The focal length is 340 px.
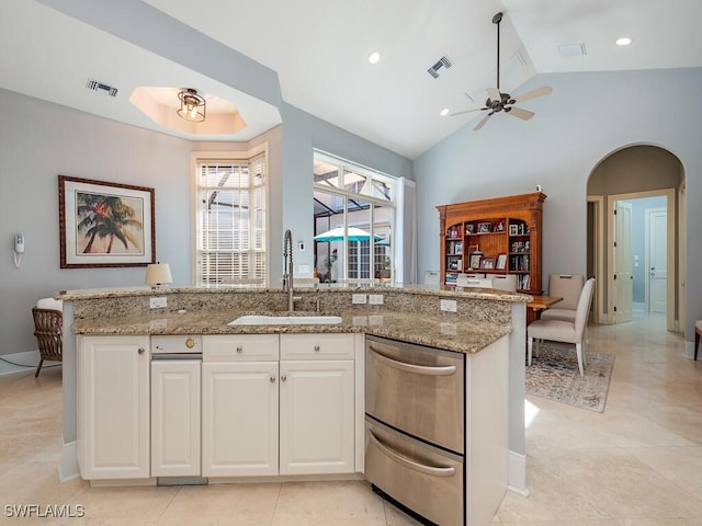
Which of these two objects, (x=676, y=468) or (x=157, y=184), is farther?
(x=157, y=184)

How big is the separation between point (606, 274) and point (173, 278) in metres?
7.46

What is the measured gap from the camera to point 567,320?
4.35 meters

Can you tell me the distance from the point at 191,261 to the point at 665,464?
5.36 meters

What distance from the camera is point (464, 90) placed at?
5.11 m

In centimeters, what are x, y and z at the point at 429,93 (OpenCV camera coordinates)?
(115, -249, 502)

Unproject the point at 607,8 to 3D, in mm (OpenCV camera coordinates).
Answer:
(2697, -2685, 3598)

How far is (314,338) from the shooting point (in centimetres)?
178

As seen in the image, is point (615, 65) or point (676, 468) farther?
point (615, 65)

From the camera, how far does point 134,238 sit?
453 centimetres

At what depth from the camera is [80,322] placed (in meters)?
1.90

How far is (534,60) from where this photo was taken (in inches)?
193

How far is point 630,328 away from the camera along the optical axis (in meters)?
5.95

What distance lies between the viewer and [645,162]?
5.98m

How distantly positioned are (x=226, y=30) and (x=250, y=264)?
2.90 m

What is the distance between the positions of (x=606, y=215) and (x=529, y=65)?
3226mm

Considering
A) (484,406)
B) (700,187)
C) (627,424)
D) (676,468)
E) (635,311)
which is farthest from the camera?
(635,311)

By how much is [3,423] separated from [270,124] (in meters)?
3.96

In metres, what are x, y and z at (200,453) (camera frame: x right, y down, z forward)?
(-0.79, 0.99, 1.78)

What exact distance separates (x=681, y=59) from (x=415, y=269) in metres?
4.79

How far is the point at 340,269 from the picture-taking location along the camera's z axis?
230 inches

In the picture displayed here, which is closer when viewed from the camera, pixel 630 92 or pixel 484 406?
pixel 484 406

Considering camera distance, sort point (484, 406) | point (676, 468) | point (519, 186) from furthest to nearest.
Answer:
point (519, 186) → point (676, 468) → point (484, 406)
